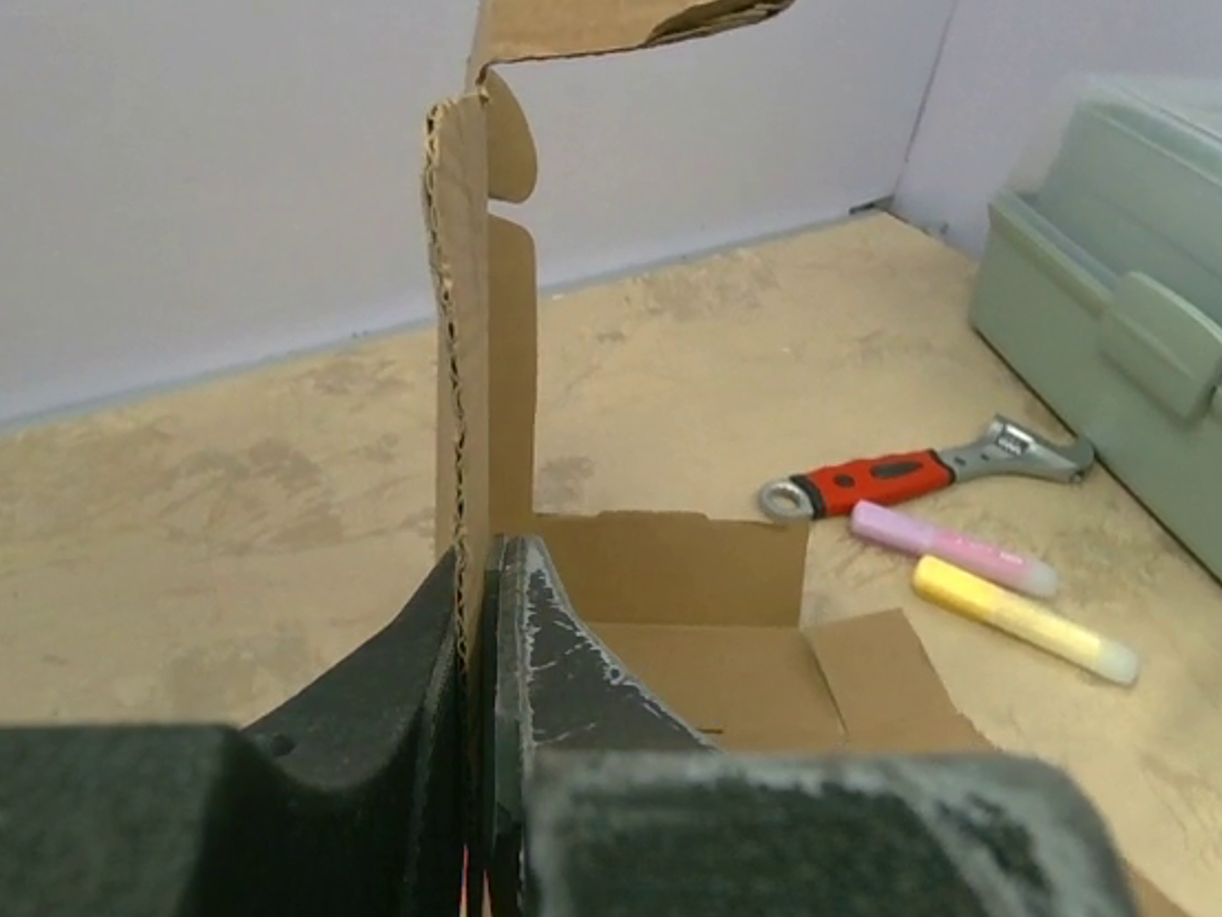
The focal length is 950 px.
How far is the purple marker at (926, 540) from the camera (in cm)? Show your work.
Actual span ≈ 12.2 cm
Opposite edges: (851, 514), (1058, 586)
Apparent span = sqrt((1058 - 851)^2 + (586 - 514)^2) = 219 px
Distance from the camera = focal length * actual span / apparent span = 950 * 12.2 / 219 = 52.9 cm
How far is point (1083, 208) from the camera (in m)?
0.664
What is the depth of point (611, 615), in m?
0.488
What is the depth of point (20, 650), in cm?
45.1
